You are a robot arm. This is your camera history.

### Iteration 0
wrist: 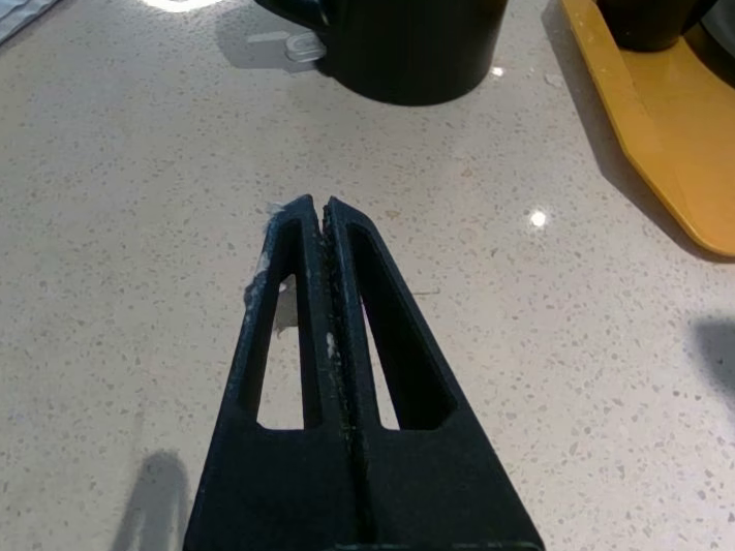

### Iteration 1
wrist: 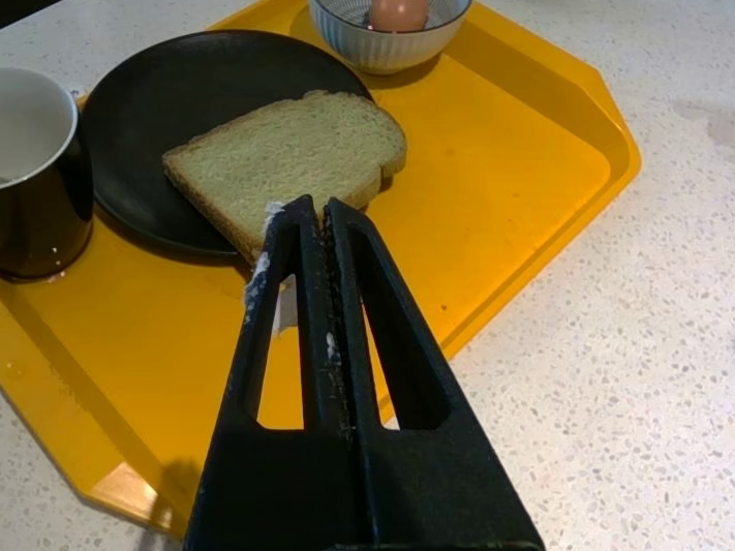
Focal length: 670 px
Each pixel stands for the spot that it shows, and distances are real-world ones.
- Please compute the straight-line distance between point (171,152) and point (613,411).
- 11.6 in
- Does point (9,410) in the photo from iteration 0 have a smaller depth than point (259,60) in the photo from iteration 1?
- yes
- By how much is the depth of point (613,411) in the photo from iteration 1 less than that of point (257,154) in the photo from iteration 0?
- 2.4 in
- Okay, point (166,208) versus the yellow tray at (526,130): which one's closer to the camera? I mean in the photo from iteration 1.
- point (166,208)
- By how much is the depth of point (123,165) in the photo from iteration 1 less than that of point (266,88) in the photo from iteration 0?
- 2.8 in
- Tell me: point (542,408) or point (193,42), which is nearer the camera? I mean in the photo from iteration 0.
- point (542,408)
